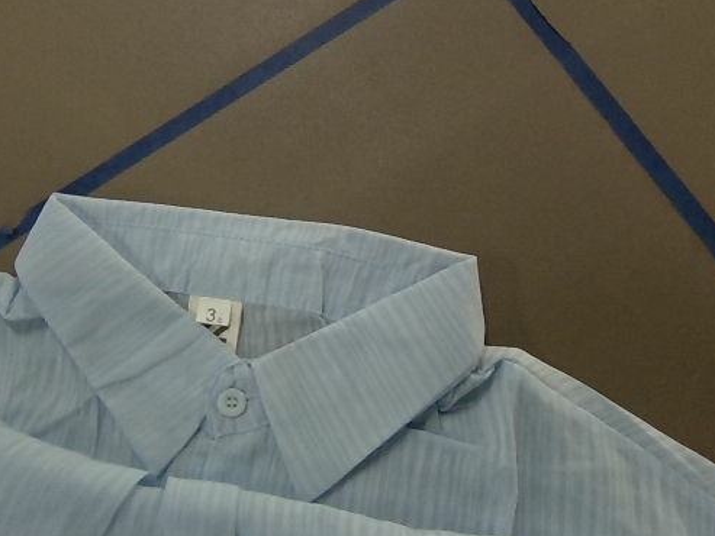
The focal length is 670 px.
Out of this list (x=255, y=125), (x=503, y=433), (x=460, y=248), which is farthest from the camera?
(x=255, y=125)

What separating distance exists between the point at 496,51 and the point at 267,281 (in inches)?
6.01

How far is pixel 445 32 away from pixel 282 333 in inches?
6.42

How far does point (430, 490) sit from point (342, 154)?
154mm

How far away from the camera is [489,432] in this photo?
0.280 m

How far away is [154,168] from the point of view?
0.320 meters

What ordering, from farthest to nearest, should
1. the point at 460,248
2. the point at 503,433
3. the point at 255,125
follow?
the point at 255,125, the point at 460,248, the point at 503,433

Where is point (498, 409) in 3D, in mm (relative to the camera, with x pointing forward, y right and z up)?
(281, 59, -59)

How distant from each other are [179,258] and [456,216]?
0.419ft

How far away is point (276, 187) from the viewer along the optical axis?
313mm

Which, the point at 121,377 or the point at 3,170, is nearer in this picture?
the point at 121,377

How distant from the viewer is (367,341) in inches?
11.42

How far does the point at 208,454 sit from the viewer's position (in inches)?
11.24

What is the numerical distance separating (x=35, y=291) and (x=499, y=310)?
0.690 feet

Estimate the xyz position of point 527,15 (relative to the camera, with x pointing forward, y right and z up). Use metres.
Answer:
(0.321, 0.081, 0.120)

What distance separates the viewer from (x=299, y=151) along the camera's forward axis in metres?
0.316

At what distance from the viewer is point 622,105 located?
1.007ft

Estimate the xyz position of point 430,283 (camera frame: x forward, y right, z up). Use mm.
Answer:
(291, 31, -7)

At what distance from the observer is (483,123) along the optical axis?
31.0 cm

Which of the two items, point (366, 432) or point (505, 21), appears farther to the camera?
point (505, 21)

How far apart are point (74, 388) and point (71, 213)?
82mm

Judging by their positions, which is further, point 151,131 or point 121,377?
point 151,131

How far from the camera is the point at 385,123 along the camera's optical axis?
0.315 metres
